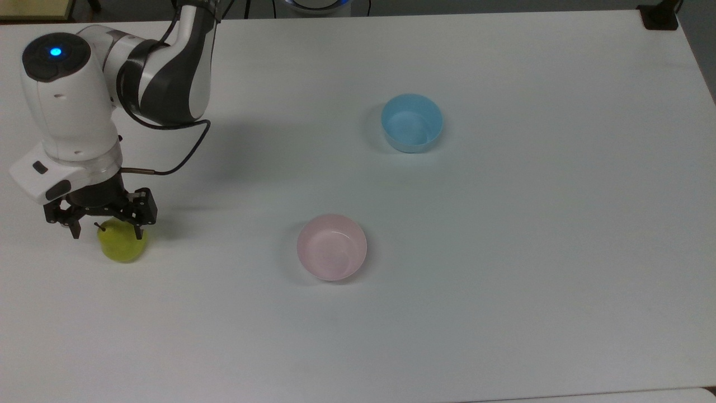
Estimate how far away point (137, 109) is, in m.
0.64
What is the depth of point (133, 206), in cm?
77.0
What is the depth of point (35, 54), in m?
0.53
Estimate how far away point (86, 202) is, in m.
0.68
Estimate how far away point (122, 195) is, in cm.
71.8
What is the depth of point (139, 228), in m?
0.78
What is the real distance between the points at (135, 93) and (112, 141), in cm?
6.9
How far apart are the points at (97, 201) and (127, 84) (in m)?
0.18
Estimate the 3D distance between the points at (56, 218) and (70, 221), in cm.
1.8
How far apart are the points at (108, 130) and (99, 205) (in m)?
0.13
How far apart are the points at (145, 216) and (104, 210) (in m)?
0.06
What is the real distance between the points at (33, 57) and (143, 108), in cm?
12.8
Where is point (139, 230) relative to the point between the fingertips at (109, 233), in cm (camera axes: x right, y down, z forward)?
5.3, -0.5, -1.5
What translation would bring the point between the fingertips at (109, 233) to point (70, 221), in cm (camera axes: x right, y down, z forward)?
-3.2, -2.2, -5.6
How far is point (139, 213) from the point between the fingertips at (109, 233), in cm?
7.0
